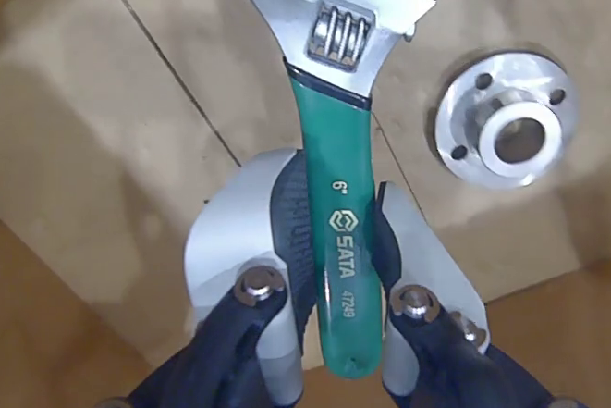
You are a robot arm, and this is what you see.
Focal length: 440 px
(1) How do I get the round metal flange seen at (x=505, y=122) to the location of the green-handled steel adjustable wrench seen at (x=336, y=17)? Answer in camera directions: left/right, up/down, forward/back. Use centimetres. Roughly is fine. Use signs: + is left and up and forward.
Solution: [6, 2, -6]
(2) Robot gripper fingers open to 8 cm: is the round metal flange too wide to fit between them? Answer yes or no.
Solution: No.
